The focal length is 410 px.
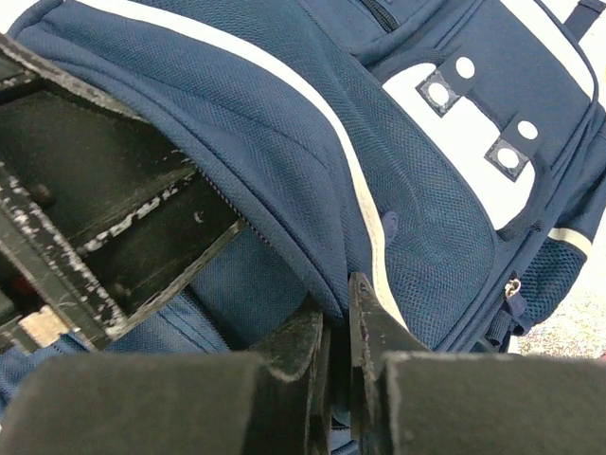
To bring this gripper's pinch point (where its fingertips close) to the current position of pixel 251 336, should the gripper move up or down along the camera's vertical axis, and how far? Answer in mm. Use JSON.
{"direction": "down", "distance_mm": 31}

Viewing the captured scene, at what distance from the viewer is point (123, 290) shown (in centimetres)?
11.8

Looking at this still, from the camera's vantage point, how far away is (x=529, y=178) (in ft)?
0.83

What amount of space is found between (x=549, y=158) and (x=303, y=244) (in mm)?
230

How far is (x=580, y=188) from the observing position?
28.3cm

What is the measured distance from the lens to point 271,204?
0.11 meters

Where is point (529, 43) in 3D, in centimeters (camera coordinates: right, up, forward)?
(16.4, 13.3, 28.0)

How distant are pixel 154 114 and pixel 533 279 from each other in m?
0.26

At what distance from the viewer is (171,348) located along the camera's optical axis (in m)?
0.19

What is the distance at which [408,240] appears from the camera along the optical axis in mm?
206

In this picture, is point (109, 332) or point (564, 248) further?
point (564, 248)

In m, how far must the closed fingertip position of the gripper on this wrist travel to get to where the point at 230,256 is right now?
0.07

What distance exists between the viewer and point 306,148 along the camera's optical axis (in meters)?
0.13

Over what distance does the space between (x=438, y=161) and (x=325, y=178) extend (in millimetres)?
116

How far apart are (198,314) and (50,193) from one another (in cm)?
9.6

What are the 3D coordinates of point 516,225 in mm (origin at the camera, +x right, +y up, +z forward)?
(131, 1, 239)

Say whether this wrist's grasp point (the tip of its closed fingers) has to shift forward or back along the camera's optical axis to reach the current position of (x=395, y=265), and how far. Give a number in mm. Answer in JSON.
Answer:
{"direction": "forward", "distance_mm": 53}

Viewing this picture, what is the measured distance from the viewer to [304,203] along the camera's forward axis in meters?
0.12

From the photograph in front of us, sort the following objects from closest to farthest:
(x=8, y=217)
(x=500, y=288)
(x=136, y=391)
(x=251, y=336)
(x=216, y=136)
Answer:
(x=136, y=391) → (x=8, y=217) → (x=216, y=136) → (x=251, y=336) → (x=500, y=288)

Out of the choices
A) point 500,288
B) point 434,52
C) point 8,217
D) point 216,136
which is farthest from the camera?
point 434,52

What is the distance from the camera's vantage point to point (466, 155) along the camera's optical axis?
243 millimetres

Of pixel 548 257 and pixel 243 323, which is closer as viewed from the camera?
pixel 243 323

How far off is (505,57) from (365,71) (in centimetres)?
12.3

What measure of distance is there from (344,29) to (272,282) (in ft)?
0.50

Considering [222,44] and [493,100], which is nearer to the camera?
[222,44]

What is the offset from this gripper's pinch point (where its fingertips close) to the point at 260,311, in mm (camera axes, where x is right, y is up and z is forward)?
(-34, -20, 50)

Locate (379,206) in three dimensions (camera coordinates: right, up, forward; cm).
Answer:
(3.8, 1.1, 20.2)
